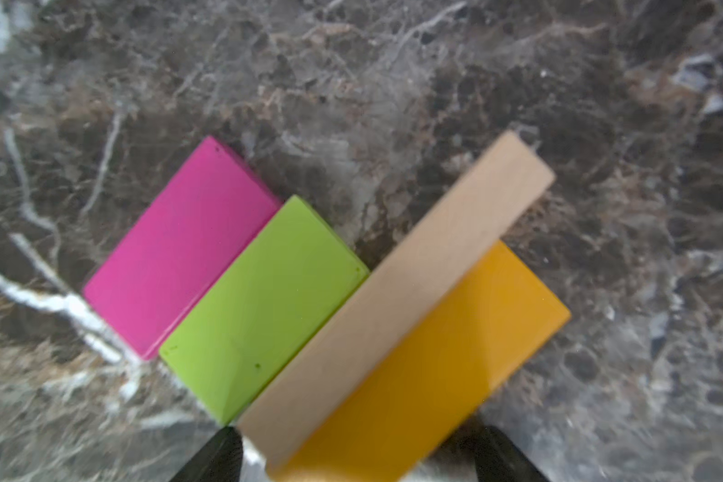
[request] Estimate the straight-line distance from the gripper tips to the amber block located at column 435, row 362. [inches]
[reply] 1.4 inches.
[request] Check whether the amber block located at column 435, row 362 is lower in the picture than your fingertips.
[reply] No.
